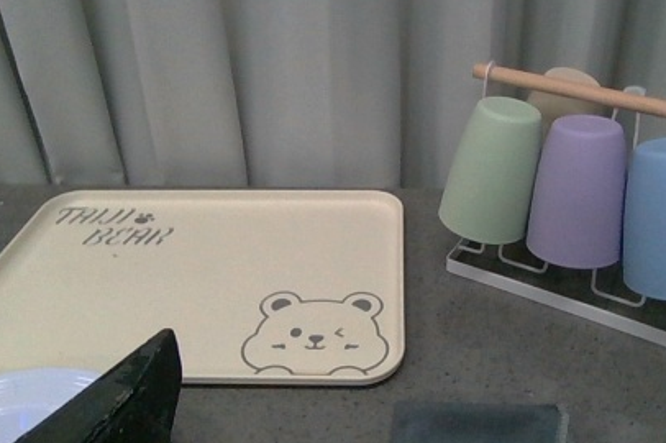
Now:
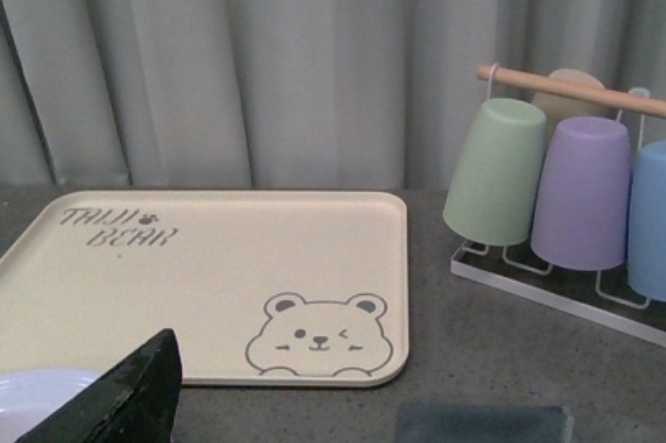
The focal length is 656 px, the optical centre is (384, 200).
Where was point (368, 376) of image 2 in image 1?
[364, 375]
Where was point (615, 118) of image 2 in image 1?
[611, 117]
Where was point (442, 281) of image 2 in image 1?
[437, 279]
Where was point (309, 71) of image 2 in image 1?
[305, 70]
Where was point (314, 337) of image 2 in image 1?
[309, 335]
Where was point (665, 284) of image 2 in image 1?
[660, 282]
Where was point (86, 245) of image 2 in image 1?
[82, 244]
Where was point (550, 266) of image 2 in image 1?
[545, 264]
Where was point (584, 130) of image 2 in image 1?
[580, 128]
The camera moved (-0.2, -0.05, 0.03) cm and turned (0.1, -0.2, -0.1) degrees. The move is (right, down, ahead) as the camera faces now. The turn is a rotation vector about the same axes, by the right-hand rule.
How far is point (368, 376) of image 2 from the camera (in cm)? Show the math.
In image 1: (364, 375)
Lens distortion: small
With the camera's turn undone = (364, 375) rotated by (-0.1, 0.2, 0.1) degrees = (366, 376)
Disparity in x = 366 - 368 = -2 px, too small to triangulate
Depth by eye ~ 48.8 cm
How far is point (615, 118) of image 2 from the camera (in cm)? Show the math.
In image 1: (611, 117)
Lens distortion: small
With the camera's turn undone = (611, 117) rotated by (-0.1, 0.2, 0.1) degrees = (614, 118)
Disparity in x = 614 - 615 = -1 px, too small to triangulate
Depth by eye ~ 52.6 cm
